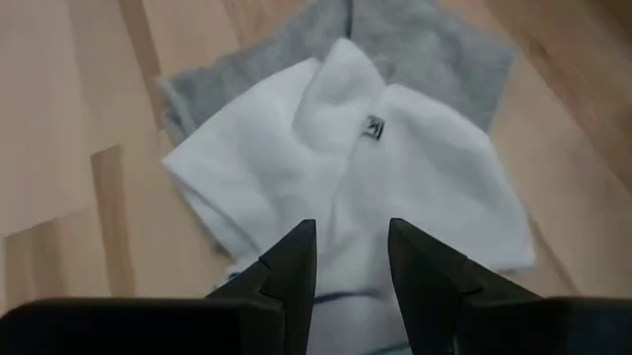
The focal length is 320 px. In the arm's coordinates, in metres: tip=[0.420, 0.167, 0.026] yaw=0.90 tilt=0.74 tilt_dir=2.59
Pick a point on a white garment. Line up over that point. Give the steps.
White garment: pixel (395, 168)
Where the gripper would land: (350, 238)
Offset right in the image ≈ 0.018 m
Offset up in the image ≈ 0.027 m
Image right, in the arm's axes = (cos(yaw), sin(yaw)) = (cos(0.90), sin(0.90)) = (0.622, 0.783)
Image up, in the arm's axes = (-sin(yaw), cos(yaw)) = (-0.783, 0.622)
Move = offset right × image right + offset up × image up = 0.018 × (0.622, 0.783) + 0.027 × (-0.783, 0.622) = (-0.010, 0.031) m
Goal = tip + move = (0.420, 0.167) + (-0.010, 0.031) = (0.410, 0.198) m
Distance to move = √((-0.010)² + 0.031²) = 0.033 m
Lined up before moving (within 0.02 m)? 0.033 ≥ 0.02, so no
